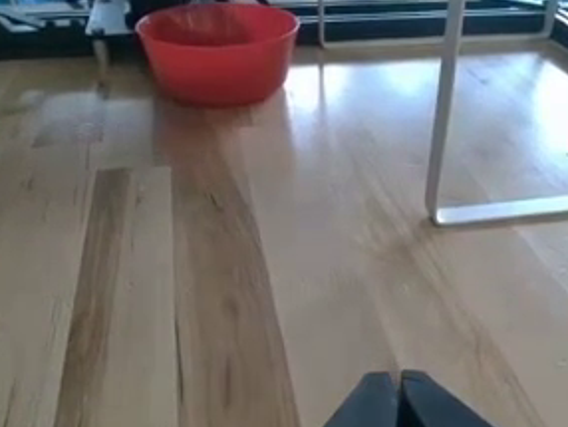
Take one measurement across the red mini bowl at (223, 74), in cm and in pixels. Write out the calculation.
Actual size ~ 10.0 cm
Opposite edges: (147, 54), (290, 54)
Size in pixels = 290 - 147 = 143 px
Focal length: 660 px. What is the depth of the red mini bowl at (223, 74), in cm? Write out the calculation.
Depth = focal length * actual size / size in pixels = 660 * 10.0 / 143 = 46.2 cm
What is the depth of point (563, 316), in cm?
29.2
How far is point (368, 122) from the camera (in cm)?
46.1
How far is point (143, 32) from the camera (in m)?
0.471
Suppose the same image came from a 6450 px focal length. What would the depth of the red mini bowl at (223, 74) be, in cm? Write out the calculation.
Depth = focal length * actual size / size in pixels = 6450 * 10.0 / 143 = 451.0 cm
